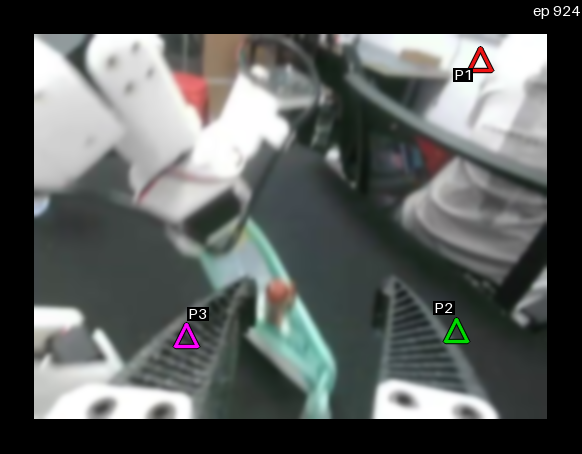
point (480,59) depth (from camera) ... 201.2 cm.
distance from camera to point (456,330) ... 45.8 cm.
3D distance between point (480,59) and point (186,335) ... 239.6 cm.
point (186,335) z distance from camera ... 9.6 cm.
